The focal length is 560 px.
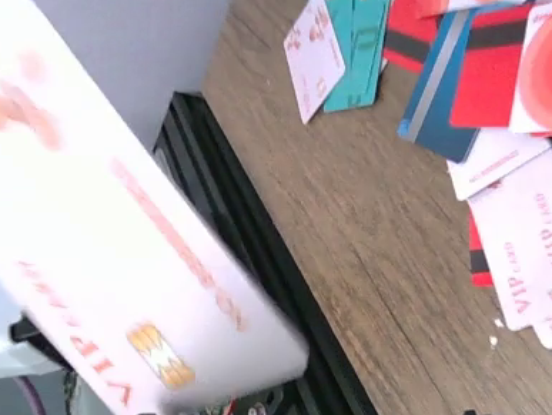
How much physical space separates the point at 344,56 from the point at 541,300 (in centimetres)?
20.8

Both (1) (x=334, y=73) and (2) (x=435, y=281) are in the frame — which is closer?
(2) (x=435, y=281)

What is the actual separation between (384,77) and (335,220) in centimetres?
9.1

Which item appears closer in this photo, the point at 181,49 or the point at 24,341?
the point at 24,341

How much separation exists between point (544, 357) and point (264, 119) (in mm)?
294

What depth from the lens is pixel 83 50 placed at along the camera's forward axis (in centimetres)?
58.9

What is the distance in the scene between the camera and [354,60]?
1.157 feet

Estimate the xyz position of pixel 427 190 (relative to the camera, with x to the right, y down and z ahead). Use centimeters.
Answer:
(7.9, -0.9, 28.6)

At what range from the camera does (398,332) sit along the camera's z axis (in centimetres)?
28.8

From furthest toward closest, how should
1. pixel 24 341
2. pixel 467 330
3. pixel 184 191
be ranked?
pixel 184 191, pixel 24 341, pixel 467 330

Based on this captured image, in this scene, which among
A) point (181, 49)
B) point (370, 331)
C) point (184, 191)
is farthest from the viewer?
point (181, 49)

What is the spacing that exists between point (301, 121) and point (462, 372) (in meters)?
0.218

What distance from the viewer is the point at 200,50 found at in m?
0.629

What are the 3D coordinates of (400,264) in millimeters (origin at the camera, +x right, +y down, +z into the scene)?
(67, 31, 295)

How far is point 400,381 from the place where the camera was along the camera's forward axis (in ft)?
0.926

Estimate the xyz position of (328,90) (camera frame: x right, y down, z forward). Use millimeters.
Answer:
(35, -77, 372)

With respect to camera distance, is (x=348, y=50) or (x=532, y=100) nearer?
(x=532, y=100)

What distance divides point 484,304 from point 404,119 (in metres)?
0.109

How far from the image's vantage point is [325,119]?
37.7cm

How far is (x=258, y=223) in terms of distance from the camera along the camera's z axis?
43.8 cm

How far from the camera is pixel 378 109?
33.1cm

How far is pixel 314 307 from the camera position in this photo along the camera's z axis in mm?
361

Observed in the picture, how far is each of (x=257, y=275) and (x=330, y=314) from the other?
0.326 ft
